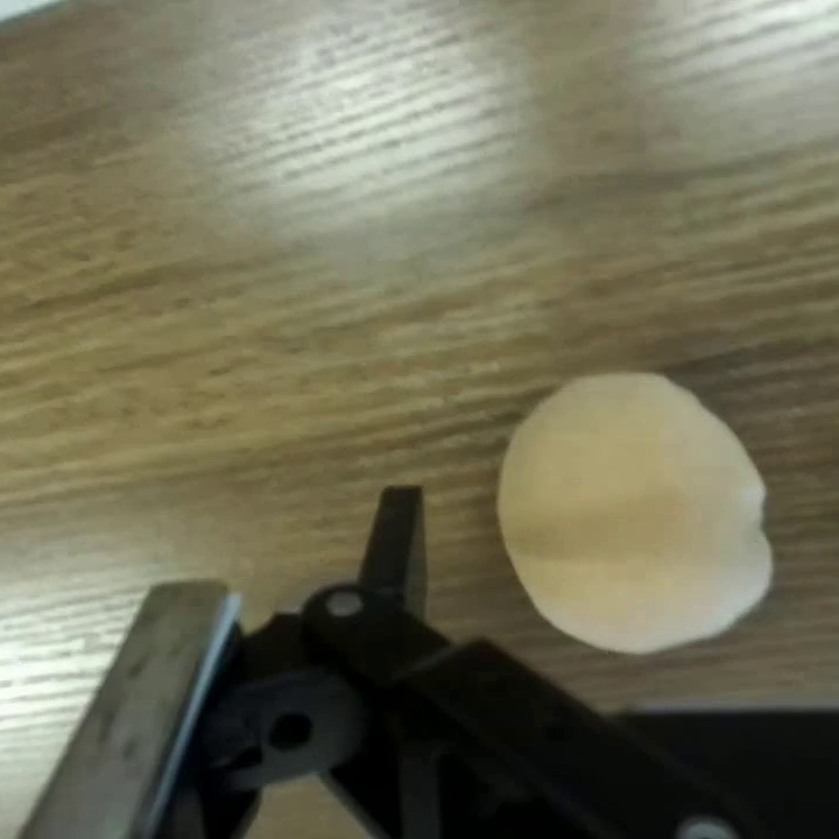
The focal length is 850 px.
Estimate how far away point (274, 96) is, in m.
0.187
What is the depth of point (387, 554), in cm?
12.9
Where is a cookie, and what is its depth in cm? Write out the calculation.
Position in the image: (633, 513)
Edges: (618, 373), (647, 652)
Span in the image = √((647 - 618)² + (652 - 373)²) = 281 px
True span ≈ 5.7 cm
Distance = focal length · true span / span in the image = 850 · 5.7 / 281 = 17.2 cm
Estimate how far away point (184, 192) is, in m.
0.194
